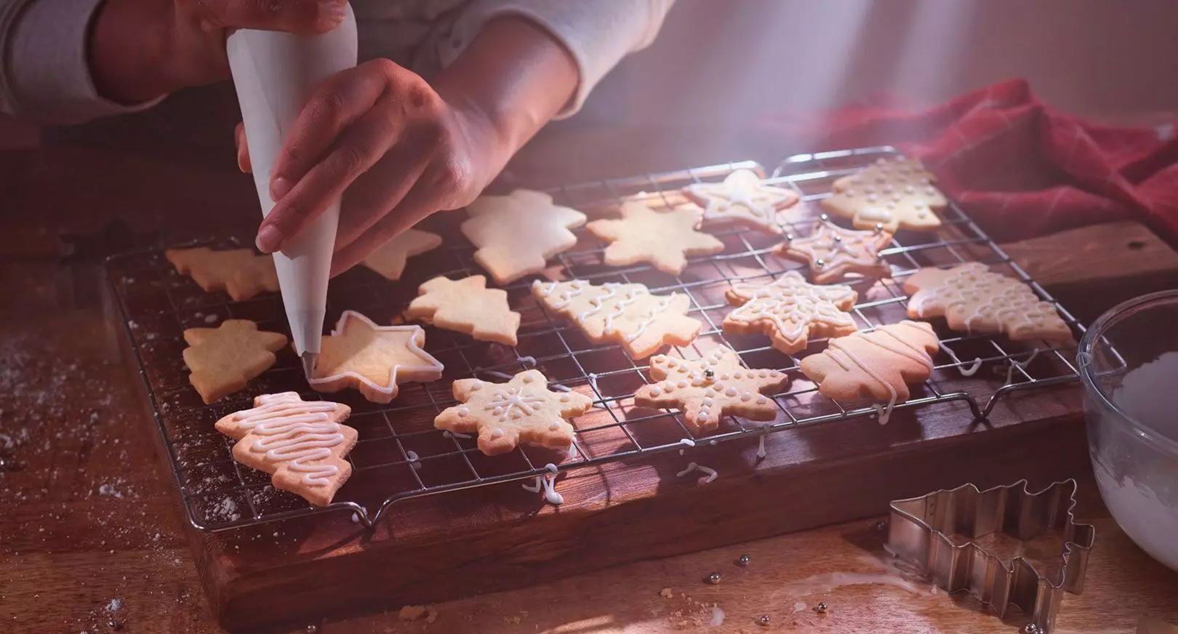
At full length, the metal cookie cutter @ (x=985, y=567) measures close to 9 centimeters.
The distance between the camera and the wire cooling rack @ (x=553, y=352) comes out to 78 centimeters.
